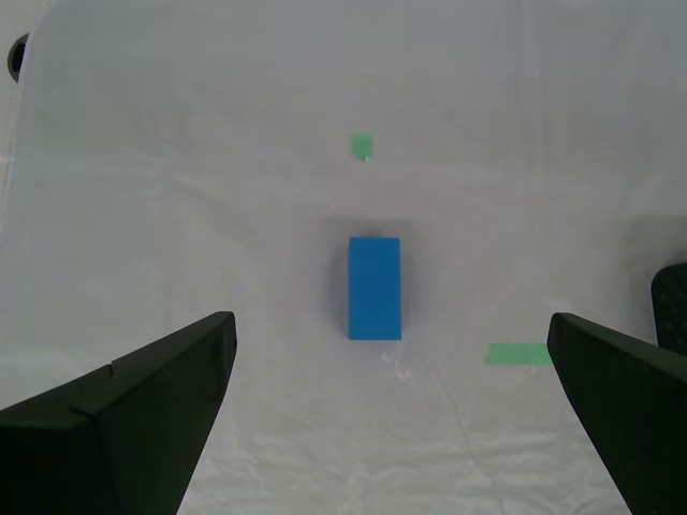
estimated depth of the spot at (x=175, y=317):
35.4 cm
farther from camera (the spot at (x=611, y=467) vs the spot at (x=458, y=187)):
the spot at (x=458, y=187)
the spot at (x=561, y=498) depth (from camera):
33.7 cm
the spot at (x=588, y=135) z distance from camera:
38.8 cm
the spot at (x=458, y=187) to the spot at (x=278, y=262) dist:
17.3 cm
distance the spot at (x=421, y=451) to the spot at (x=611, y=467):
27.8 cm
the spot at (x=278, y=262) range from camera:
36.3 cm
